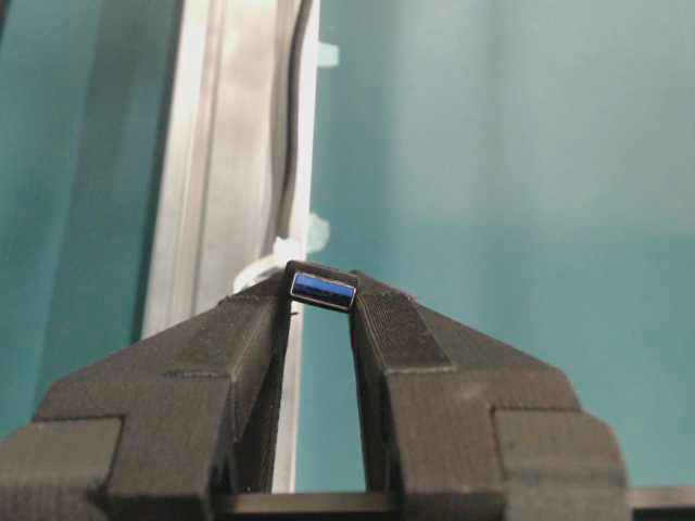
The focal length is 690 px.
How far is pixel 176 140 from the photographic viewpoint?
29.6cm

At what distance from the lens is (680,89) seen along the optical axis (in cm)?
35.3

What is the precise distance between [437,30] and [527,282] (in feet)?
0.447

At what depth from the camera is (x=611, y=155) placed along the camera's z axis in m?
0.336

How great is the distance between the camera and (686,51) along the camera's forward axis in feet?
1.185

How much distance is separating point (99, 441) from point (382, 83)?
28.4cm

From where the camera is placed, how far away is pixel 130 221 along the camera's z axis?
0.980 feet

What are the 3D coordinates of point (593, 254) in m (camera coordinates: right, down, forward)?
(0.119, -0.001, 0.317)

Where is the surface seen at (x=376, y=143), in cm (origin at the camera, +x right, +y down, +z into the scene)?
(2.0, -5.3, 32.4)

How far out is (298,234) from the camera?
0.292 metres

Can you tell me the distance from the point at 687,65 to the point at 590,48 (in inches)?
2.10

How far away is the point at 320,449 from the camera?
27.6 cm

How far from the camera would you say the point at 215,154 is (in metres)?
0.297

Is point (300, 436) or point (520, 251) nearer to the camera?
point (300, 436)

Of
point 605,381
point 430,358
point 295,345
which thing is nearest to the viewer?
point 430,358

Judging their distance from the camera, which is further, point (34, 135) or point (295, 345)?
point (34, 135)

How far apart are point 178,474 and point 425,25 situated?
317mm
